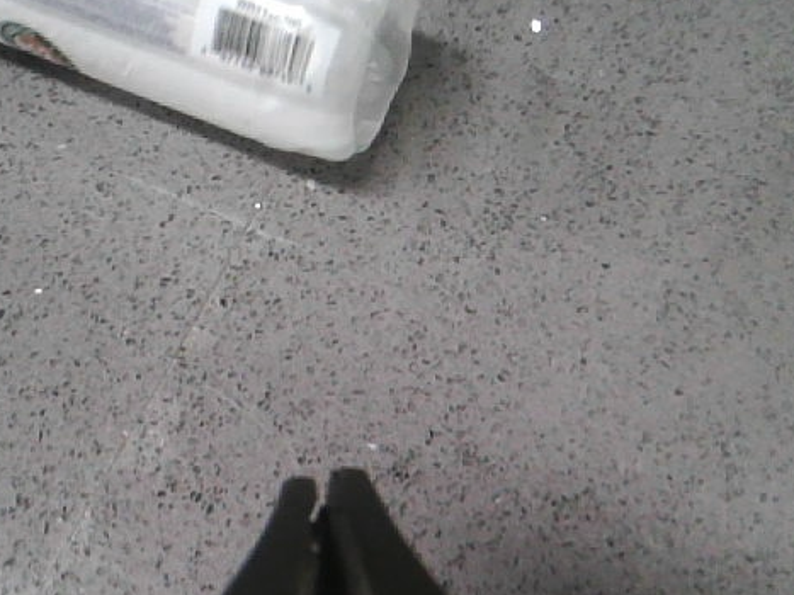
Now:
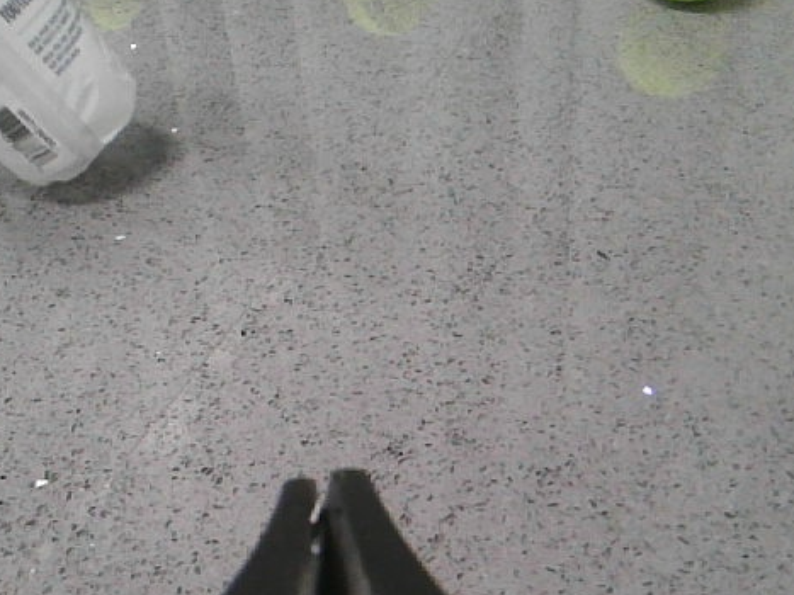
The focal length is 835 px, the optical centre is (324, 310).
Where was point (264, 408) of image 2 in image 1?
[254, 411]
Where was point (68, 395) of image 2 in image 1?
[28, 390]
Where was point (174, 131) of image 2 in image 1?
out of view
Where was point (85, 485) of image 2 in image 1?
[63, 514]
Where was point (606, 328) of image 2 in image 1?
[639, 303]
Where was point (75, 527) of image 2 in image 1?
[59, 568]
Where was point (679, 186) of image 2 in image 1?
[742, 80]
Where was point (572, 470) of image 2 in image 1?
[590, 499]
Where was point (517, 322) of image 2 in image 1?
[539, 292]
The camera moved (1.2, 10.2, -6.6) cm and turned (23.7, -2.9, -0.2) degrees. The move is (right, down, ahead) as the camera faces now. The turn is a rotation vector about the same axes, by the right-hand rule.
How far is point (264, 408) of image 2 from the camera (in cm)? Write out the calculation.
Same point in image 1: (254, 411)
Lens distortion: small
Without the rotation = (254, 411) rotated by (-23.7, 2.9, 0.2) degrees = (289, 803)
Shift in y = 803 - 408 = 395 px
Pixels from centre = 803 - 310 = 493 px
Depth = (focal length · move down - pixels from centre · move ahead) / shift = (835 · 10.2 - 493 · (-6.6)) / 395 = (8517 - (-3253.8)) / 395 = 11770.8 / 395 = 29.8 cm
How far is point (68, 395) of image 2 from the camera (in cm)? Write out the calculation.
Same point in image 1: (28, 390)
Lens distortion: small
Without the rotation = (28, 390) rotated by (-23.7, 2.9, 0.2) degrees = (37, 770)
Shift in y = 770 - 395 = 375 px
Pixels from centre = 770 - 310 = 460 px
Depth = (focal length · move down - pixels from centre · move ahead) / shift = (835 · 10.2 - 460 · (-6.6)) / 375 = (8517 - (-3036)) / 375 = 11553 / 375 = 30.8 cm
